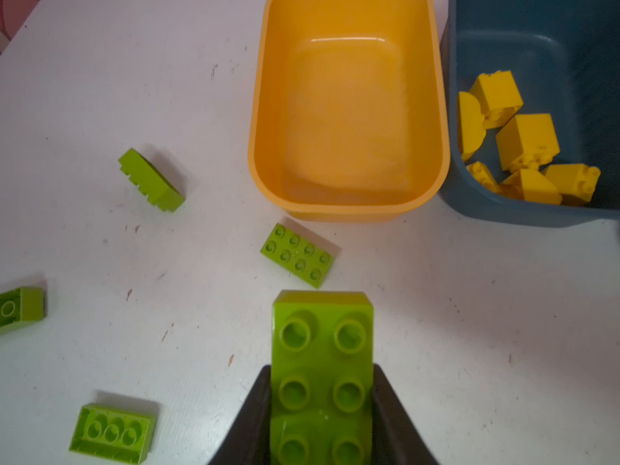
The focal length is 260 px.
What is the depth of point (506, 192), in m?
0.249
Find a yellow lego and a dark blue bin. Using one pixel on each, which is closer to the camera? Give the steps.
Yellow lego: pixel (493, 89), depth ≈ 25.4 cm
Dark blue bin: pixel (576, 50), depth ≈ 28.3 cm
Comparison: 25.4 < 28.3
Closer: yellow lego
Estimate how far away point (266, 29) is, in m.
0.252
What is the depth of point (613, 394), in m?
0.214
